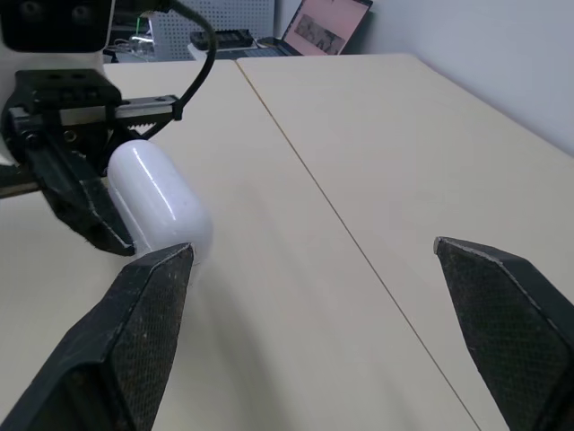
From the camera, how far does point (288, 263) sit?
0.315 metres

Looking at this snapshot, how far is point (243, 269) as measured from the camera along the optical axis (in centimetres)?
30.5

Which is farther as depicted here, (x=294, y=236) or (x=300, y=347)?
(x=294, y=236)

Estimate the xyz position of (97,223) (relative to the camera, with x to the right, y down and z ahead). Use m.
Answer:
(-0.068, 0.002, 0.125)

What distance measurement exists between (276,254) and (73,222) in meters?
0.203

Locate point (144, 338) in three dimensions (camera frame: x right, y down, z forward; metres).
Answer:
(-0.028, 0.024, 0.068)

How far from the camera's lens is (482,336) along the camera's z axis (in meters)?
0.078

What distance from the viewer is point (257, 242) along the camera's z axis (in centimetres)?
33.0

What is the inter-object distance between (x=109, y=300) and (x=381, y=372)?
23.1cm

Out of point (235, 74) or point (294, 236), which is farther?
point (235, 74)

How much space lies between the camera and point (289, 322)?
0.272 metres

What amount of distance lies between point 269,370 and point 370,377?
72 millimetres

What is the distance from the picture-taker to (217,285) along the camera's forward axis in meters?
0.291

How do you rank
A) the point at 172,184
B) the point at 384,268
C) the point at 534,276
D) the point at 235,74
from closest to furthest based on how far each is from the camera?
the point at 534,276, the point at 172,184, the point at 384,268, the point at 235,74

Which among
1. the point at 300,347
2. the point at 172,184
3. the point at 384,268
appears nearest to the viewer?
the point at 172,184

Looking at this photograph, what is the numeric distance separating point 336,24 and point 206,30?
2.917ft

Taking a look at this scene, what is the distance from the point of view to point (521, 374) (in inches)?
2.59

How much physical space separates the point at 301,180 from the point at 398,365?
0.730ft

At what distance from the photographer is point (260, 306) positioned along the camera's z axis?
0.280 meters

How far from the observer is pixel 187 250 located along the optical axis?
99 millimetres

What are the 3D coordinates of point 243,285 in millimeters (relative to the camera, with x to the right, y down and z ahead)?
(-36, 57, 293)

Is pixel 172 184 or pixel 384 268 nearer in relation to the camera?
pixel 172 184

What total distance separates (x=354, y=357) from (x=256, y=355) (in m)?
0.073
